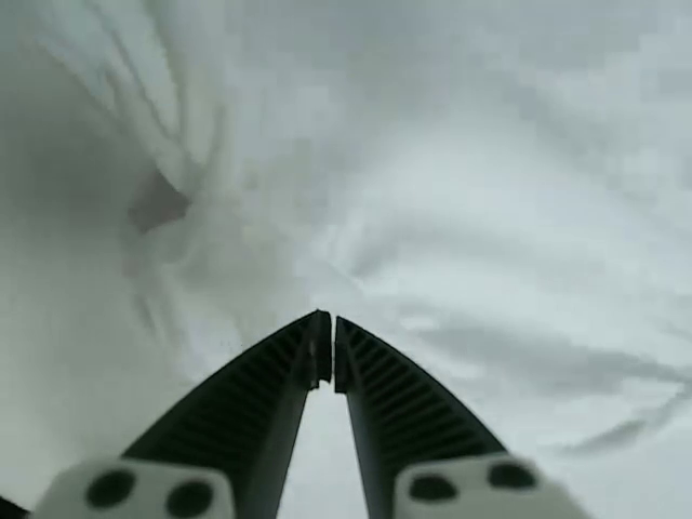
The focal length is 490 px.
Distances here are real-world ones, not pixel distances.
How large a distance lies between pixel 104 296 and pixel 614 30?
0.178 m

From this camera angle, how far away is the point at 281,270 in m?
0.164

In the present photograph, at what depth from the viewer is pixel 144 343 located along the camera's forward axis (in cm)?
18.2

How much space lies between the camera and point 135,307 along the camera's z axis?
6.86 inches

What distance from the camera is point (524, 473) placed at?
0.077 metres

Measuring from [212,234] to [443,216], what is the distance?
7.5cm

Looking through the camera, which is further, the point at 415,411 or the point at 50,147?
the point at 50,147

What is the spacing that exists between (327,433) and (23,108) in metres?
0.153

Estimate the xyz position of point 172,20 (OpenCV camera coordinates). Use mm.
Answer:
(-50, -64, 131)

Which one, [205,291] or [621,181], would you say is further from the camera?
[205,291]

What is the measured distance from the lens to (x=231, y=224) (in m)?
0.158

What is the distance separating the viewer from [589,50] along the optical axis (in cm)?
12.9

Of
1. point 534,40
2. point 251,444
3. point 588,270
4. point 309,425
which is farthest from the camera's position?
point 309,425

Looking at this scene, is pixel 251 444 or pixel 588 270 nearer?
pixel 251 444

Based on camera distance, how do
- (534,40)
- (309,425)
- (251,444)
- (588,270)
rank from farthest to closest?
1. (309,425)
2. (588,270)
3. (534,40)
4. (251,444)

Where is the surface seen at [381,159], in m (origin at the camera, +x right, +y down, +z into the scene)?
(0.007, -0.030, 0.146)

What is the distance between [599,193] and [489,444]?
93 mm

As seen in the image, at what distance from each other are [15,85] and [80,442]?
146 millimetres

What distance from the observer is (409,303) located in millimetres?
167

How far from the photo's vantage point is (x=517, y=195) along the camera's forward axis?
0.486ft

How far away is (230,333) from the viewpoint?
177 millimetres

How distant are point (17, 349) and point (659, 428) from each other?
24.6 centimetres

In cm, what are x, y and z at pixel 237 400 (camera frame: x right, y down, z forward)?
(-2.4, 2.8, 9.7)
